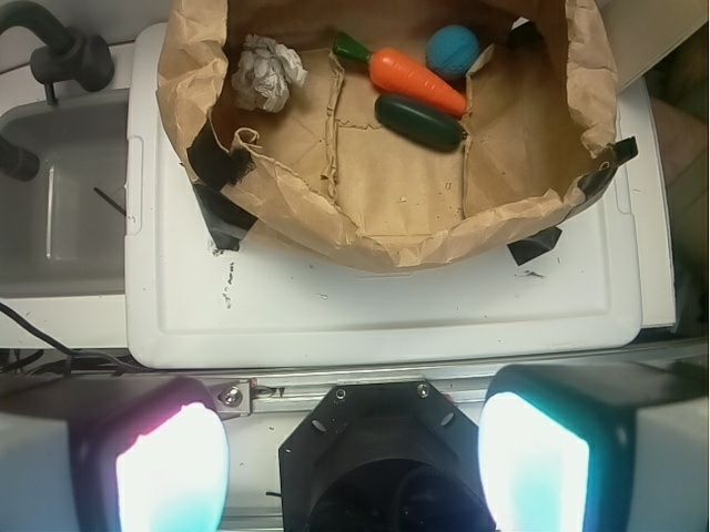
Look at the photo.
<question>Quick sanity check: the point at 264,62 more than 10 centimeters out from the camera? True or false?</question>
<answer>True</answer>
<question>The point at 327,275 — depth? (in cm)</question>
<answer>28.8 centimeters</answer>
<question>If you measured straight from the point at 546,258 to the paper near 267,74 with a ruler, what would you get? (in cm)</question>
<answer>25.3 centimeters</answer>
